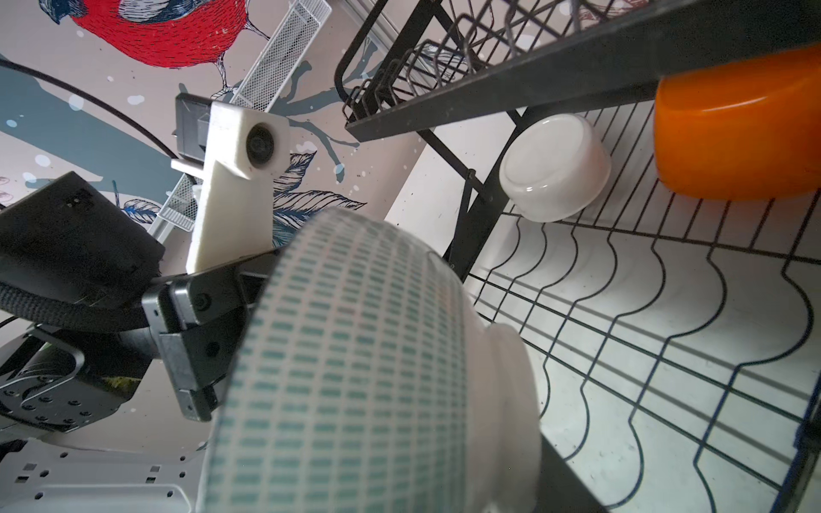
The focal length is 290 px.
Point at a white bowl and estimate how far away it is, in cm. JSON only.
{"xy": [555, 173], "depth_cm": 28.6}
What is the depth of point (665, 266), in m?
0.23
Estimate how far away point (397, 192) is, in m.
0.78
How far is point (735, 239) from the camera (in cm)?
20.9
